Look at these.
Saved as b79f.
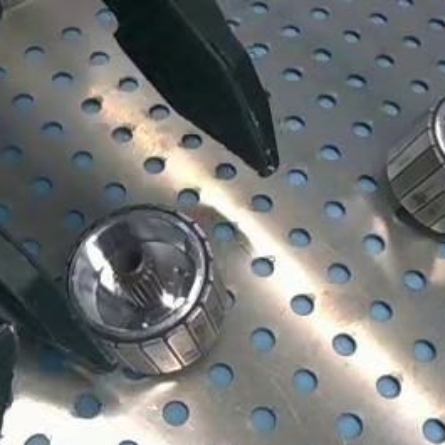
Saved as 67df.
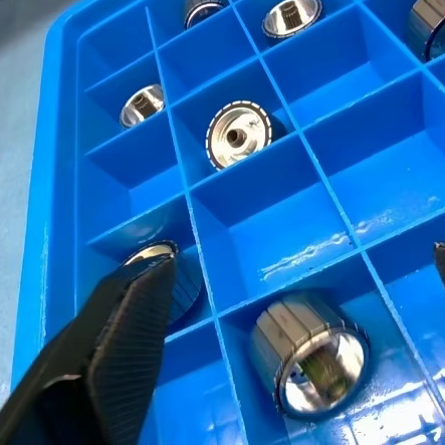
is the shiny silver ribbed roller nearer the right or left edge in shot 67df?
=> Right
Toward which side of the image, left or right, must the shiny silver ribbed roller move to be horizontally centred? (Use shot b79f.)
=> Right
